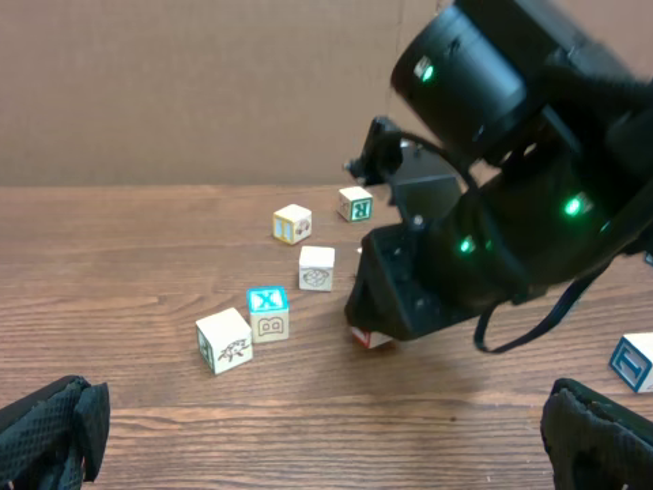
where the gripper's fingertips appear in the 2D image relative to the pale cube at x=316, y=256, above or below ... below
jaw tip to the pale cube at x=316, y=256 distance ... 305 millimetres
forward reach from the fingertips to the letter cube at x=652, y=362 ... 162 millimetres
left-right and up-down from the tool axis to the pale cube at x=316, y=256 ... 5 millimetres to the right, then 112 millimetres down
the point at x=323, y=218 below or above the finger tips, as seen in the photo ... above
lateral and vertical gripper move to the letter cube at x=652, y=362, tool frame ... 233 millimetres to the right, then 130 millimetres down
